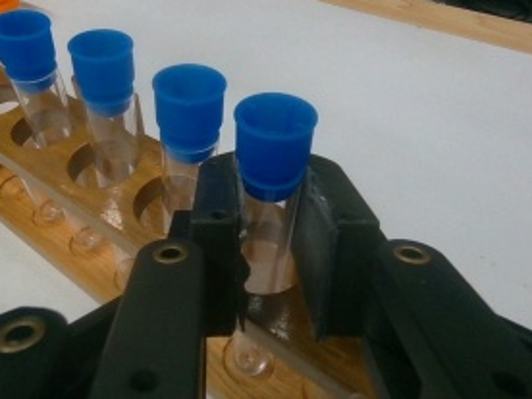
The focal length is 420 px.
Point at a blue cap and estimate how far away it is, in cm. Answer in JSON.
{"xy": [274, 116], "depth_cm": 8.1}
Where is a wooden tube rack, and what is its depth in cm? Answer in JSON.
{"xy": [320, 371], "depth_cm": 8.2}
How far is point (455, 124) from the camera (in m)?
0.267
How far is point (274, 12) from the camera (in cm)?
38.1
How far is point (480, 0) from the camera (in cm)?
169.0
